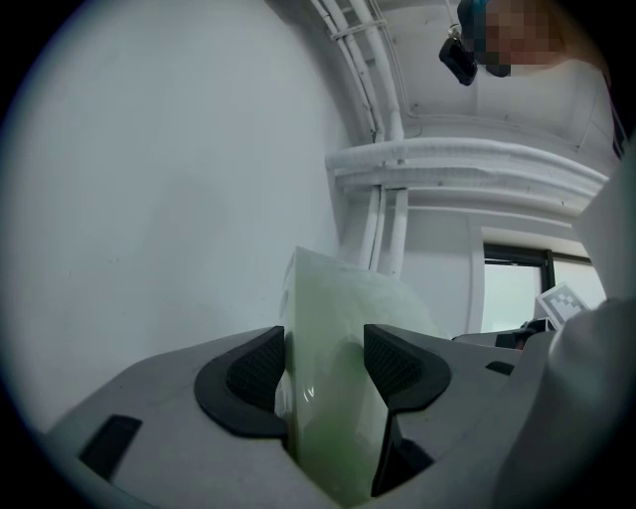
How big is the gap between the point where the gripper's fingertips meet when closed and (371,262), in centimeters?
81.9

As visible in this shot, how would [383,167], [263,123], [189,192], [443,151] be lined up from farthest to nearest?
[383,167] → [443,151] → [263,123] → [189,192]

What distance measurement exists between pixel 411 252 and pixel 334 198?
0.679m

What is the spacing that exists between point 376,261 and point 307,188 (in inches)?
22.94

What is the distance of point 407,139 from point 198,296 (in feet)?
4.002

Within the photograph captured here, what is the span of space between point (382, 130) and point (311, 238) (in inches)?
46.64

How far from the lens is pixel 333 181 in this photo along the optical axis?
40.96 inches

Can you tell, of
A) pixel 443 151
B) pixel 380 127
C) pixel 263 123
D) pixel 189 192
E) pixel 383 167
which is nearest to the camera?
pixel 189 192

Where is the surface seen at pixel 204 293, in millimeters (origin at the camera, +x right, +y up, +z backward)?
(-386, -135, -421)

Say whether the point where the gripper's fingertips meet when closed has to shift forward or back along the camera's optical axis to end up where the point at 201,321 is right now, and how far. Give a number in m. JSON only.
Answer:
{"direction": "forward", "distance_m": 0.299}

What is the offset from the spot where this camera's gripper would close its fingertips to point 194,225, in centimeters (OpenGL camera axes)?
(-39.3, 14.0, -26.8)

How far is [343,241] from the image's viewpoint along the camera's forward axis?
4.050 ft

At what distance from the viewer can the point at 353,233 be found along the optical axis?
1215 mm

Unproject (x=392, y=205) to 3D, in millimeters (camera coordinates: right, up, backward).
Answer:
(515, 344, -984)

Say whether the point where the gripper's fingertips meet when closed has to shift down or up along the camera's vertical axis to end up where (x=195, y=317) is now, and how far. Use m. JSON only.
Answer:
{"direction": "down", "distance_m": 0.161}

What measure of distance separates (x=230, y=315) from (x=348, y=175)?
43.57 inches

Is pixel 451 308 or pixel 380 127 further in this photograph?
pixel 380 127

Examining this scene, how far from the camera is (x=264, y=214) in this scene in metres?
0.602

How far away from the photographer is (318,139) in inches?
32.62

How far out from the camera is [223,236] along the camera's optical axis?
466 mm

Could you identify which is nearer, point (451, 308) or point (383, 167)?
point (451, 308)

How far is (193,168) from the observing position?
13.39 inches

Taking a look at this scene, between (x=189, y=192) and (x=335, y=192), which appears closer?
(x=189, y=192)

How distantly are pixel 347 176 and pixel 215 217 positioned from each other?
91.8 centimetres

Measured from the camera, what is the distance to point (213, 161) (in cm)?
38.6

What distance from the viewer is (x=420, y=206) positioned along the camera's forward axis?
3.300ft

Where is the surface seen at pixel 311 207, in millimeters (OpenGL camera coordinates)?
(-49, 273, -861)
